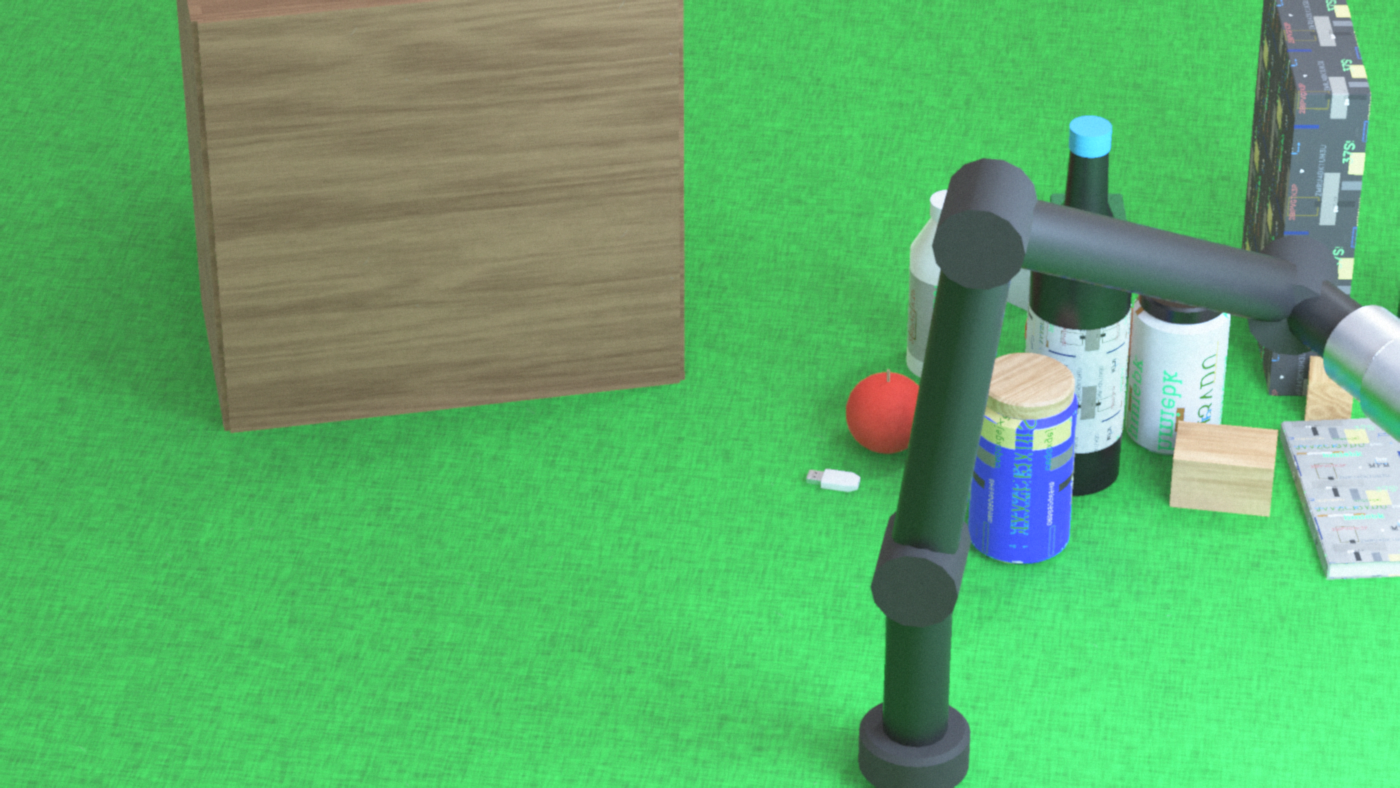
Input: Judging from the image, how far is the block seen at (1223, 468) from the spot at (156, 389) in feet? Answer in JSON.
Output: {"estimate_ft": 2.7}
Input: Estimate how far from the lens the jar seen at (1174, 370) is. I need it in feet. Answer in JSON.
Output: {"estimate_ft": 10.0}
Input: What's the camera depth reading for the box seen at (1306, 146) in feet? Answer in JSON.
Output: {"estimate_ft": 9.9}
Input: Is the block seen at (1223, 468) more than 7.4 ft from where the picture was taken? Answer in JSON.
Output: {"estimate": true}
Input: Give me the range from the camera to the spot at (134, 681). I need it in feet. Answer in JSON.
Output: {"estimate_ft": 9.4}
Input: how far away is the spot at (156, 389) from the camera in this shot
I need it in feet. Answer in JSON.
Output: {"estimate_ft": 10.4}
